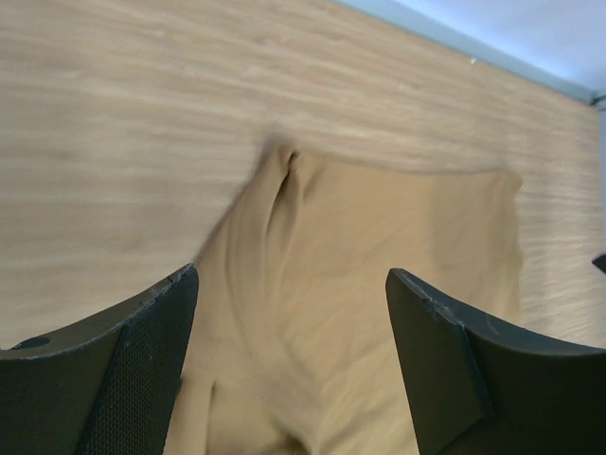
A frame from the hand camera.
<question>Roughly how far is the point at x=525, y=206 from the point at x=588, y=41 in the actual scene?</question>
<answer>20.9 cm</answer>
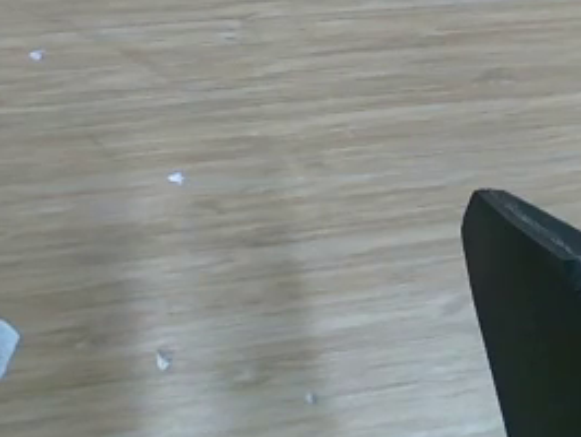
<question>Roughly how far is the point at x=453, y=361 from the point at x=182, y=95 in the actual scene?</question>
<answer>11.8 cm</answer>
